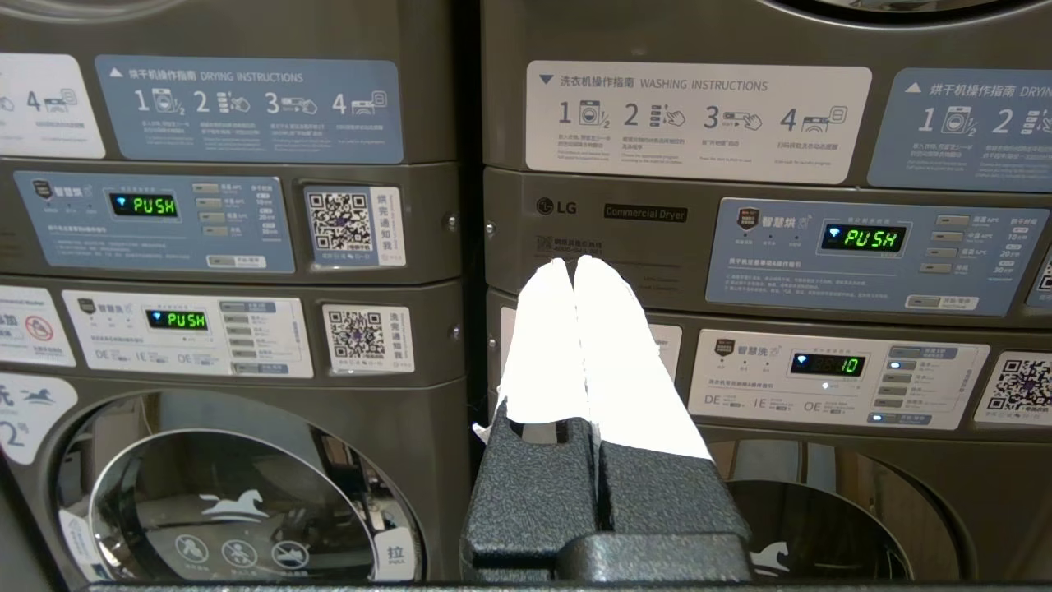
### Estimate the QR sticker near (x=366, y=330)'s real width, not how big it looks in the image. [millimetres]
97 millimetres

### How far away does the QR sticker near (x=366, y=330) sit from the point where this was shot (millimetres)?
614 millimetres

